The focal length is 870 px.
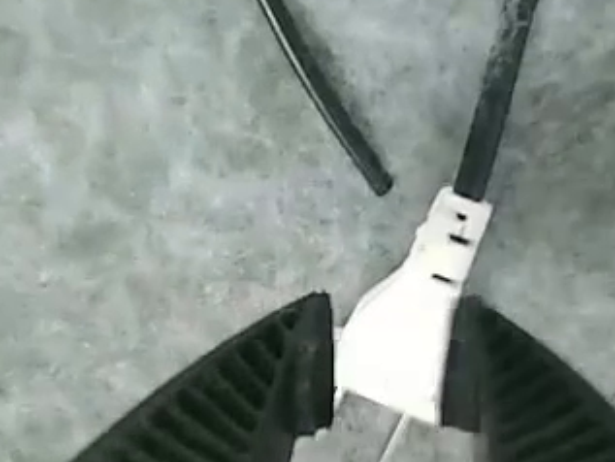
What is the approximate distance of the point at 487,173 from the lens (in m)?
0.151

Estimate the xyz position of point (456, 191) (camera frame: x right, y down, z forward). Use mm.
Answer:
(26, -7, 153)

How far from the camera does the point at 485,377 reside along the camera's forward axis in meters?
0.113

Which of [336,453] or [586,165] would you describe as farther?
[336,453]

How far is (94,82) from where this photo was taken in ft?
0.505

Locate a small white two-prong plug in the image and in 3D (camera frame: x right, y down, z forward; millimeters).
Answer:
(404, 311), at (17, 14, 154)

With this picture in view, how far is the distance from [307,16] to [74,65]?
0.133 feet

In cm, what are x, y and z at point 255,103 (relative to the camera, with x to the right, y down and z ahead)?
(-0.9, -2.2, 15.2)

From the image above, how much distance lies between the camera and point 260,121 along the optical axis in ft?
0.501

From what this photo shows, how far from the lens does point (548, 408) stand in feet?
0.343

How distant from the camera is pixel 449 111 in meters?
0.149

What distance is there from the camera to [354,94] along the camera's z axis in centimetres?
15.0

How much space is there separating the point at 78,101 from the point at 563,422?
0.322ft

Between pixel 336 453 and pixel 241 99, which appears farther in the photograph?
pixel 336 453

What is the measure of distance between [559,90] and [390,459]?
0.078 meters

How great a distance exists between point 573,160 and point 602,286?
0.98 inches

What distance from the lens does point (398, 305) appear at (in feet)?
0.507
